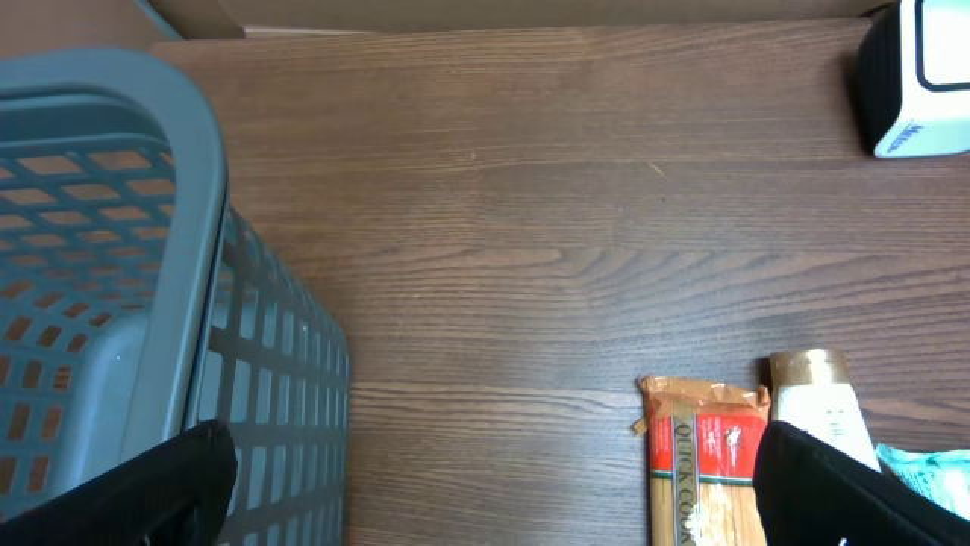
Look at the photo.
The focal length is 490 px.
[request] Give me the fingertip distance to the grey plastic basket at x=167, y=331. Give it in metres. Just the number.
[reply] 0.111
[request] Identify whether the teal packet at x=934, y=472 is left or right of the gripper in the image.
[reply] right
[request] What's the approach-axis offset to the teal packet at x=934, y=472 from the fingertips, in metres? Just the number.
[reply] 0.169
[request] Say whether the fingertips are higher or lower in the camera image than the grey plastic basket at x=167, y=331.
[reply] lower
